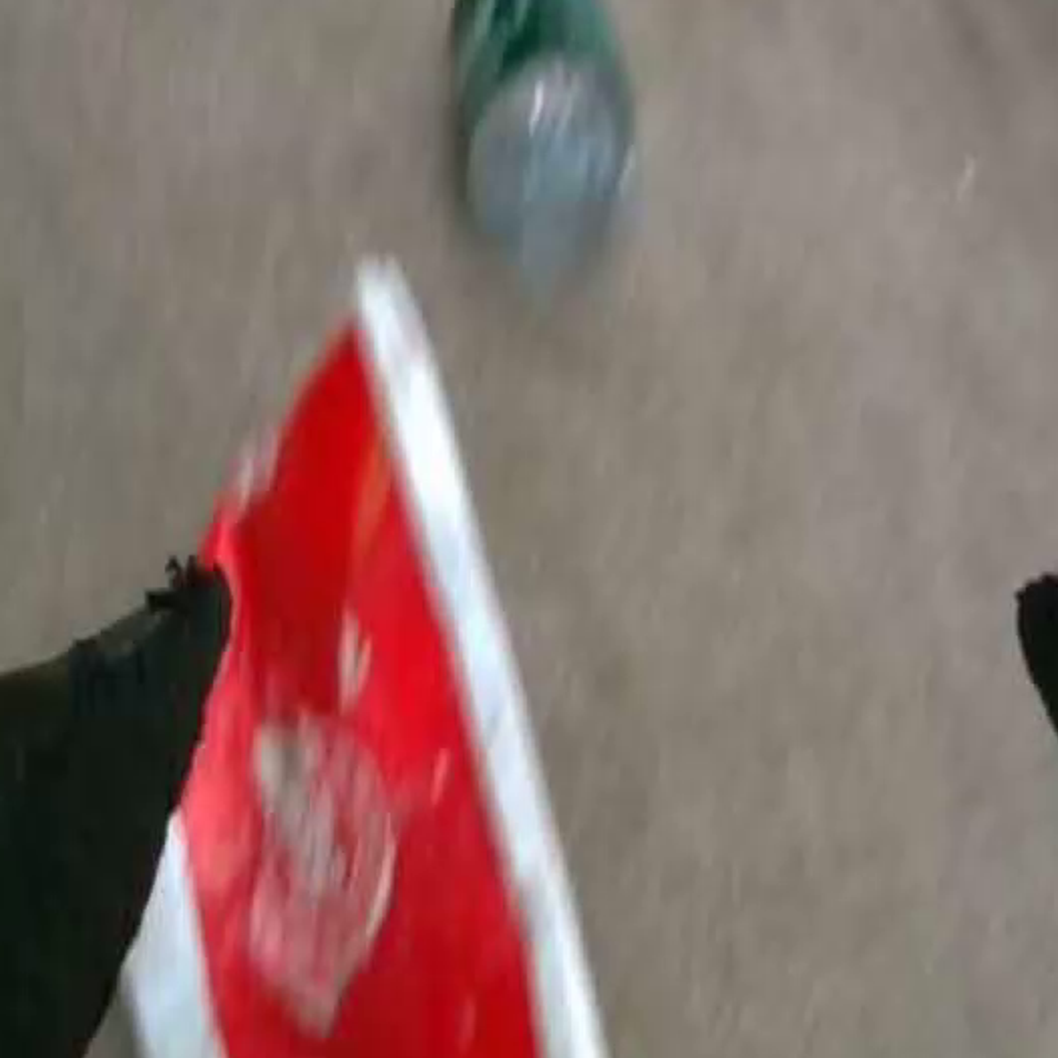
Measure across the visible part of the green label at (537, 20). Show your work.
True span ≈ 5.4 cm
Endpoints: (452, 46), (601, 2)
Span in pixels = sqrt((601 - 452)^2 + (46 - 2)^2) = 155 px
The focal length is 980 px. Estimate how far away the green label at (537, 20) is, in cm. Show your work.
Distance = focal length * true span / span in pixels = 980 * 5.4 / 155 = 34.1 cm
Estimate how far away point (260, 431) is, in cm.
27.8
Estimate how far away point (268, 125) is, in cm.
31.8
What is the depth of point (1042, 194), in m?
0.67
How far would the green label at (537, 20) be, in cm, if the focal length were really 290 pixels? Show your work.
Distance = focal length * true span / span in pixels = 290 * 5.4 / 155 = 10.1 cm
